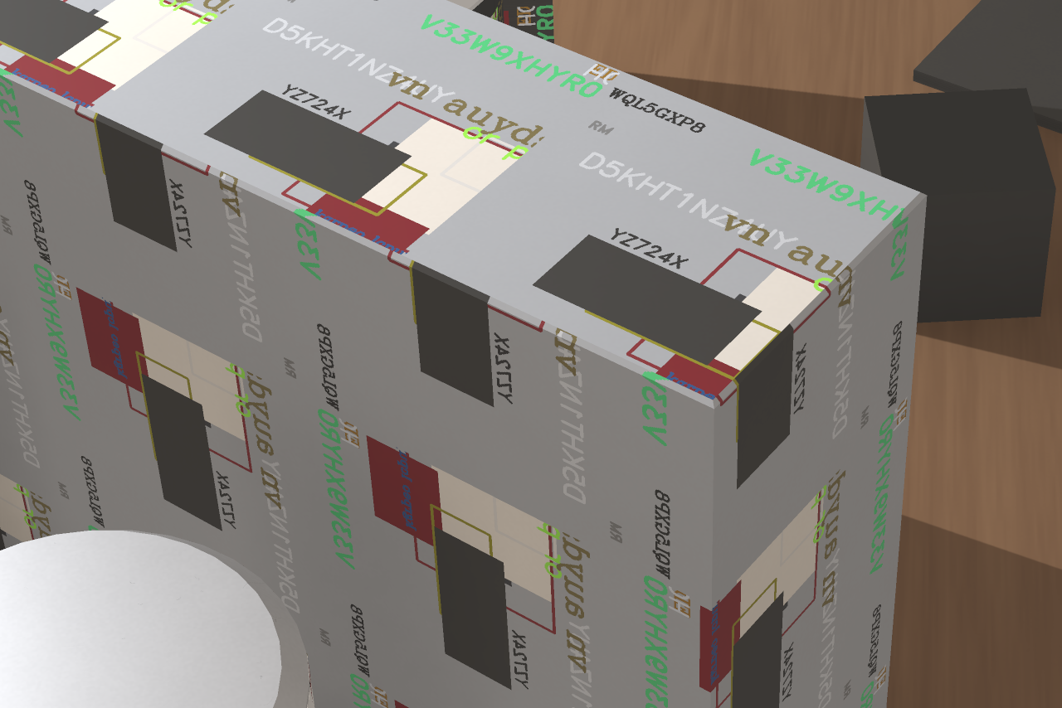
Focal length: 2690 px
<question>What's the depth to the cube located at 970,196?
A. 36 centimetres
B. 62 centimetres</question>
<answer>B. 62 centimetres</answer>
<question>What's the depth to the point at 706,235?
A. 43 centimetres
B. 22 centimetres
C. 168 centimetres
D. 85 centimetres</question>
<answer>A. 43 centimetres</answer>
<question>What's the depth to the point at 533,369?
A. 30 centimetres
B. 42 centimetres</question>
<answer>B. 42 centimetres</answer>
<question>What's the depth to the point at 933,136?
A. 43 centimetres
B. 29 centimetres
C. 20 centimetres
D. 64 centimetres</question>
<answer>D. 64 centimetres</answer>
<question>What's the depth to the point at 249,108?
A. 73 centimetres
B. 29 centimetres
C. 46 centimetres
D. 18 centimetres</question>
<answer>C. 46 centimetres</answer>
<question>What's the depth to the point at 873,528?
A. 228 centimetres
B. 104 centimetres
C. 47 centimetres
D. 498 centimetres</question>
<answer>C. 47 centimetres</answer>
